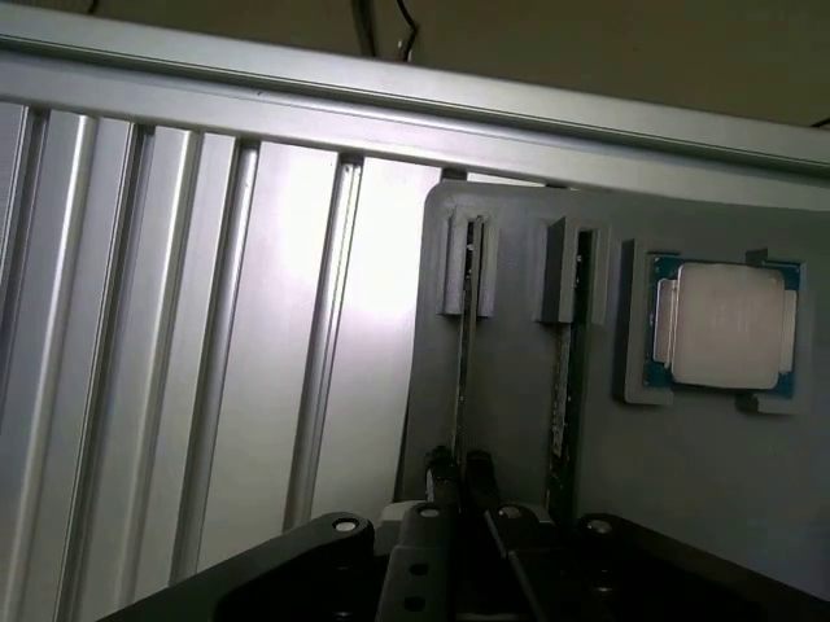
<question>Sorting the ram and the silver processor chip at (x=726, y=324) by pixel x in ascending order, which comes first, the silver processor chip at (x=726, y=324) or the ram?</question>
<answer>The ram.</answer>
<question>Would the NumPy slice img[:, img.shape[1] // 2:] include the silver processor chip at (x=726, y=324)?</question>
<answer>Yes.</answer>
